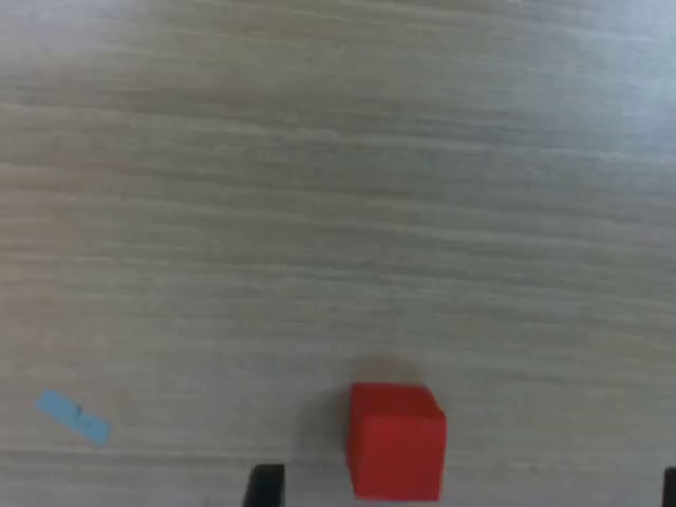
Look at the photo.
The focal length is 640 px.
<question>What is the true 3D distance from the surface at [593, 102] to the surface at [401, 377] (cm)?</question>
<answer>10.2 cm.</answer>
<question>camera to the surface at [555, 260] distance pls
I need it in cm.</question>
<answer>20.3 cm.</answer>
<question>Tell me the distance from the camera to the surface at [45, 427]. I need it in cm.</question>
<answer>20.1 cm.</answer>
